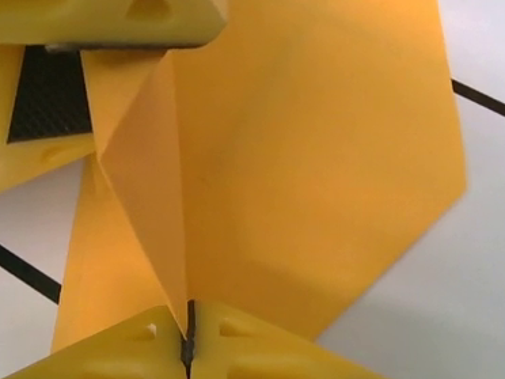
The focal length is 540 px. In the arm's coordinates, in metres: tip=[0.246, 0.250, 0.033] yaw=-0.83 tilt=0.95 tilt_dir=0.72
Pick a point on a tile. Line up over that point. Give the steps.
Tile: at (490, 323)
Where the gripper would land: (186, 353)
Gap right in the picture ≈ 0.068 m
Gap up in the picture ≈ 0.005 m
Picture right, in the arm's axes = (cos(yaw), sin(yaw)) = (cos(-0.83), sin(-0.83)) = (0.675, -0.738)
Picture up, in the arm's axes = (-sin(yaw), cos(yaw)) = (0.738, 0.675)
Move = gap right · picture right + gap up · picture up = 0.068 · (0.675, -0.738) + 0.005 · (0.738, 0.675) = (0.050, -0.047) m
New position = tip + move = (0.246, 0.250) + (0.050, -0.047) = (0.296, 0.203) m
Distance to move = √(0.050² + (-0.047)²) = 0.069 m
Already lined up (within 0.02 m)? 0.069 ≥ 0.02, so no
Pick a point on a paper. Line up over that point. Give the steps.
Paper: at (318, 139)
Where the gripper would land: (186, 353)
Gap right in the picture ≈ 0.035 m
Gap up in the picture ≈ 0.050 m
Picture right, in the arm's axes = (cos(yaw), sin(yaw)) = (cos(-0.83), sin(-0.83)) = (0.675, -0.738)
Picture up, in the arm's axes = (-sin(yaw), cos(yaw)) = (0.738, 0.675)
Move = gap right · picture right + gap up · picture up = 0.035 · (0.675, -0.738) + 0.050 · (0.738, 0.675) = (0.061, 0.008) m
New position = tip + move = (0.246, 0.250) + (0.061, 0.008) = (0.307, 0.258) m
Distance to move = √(0.061² + 0.008²) = 0.062 m
Already lined up (within 0.02 m)? 0.062 ≥ 0.02, so no
